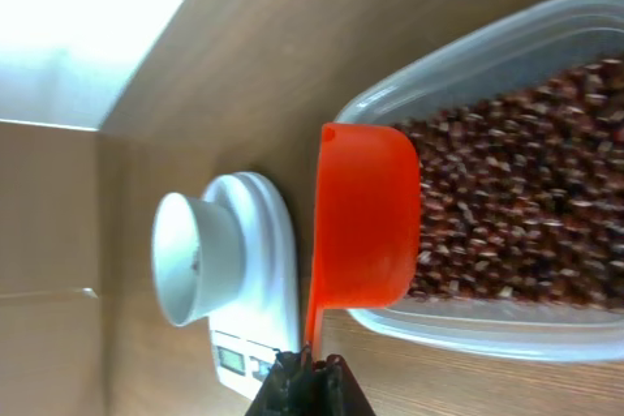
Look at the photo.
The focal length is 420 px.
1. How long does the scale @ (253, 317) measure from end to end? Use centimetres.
22.5 centimetres
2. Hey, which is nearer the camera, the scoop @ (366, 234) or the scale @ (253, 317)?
the scoop
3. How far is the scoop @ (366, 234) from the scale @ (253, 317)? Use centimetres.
30.9 centimetres
